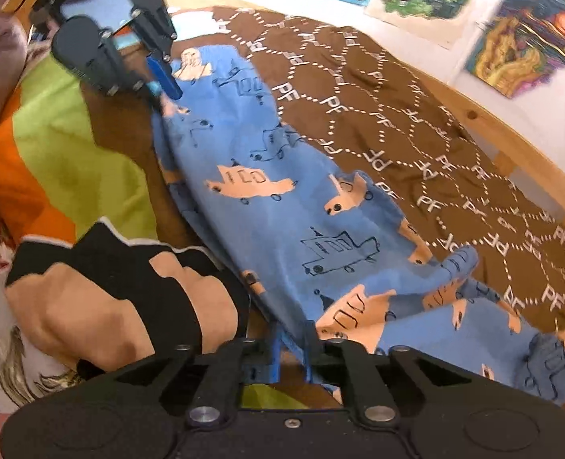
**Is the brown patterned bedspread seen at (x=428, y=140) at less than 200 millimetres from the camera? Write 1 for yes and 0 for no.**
0

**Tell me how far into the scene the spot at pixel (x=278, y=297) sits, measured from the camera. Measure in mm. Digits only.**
176

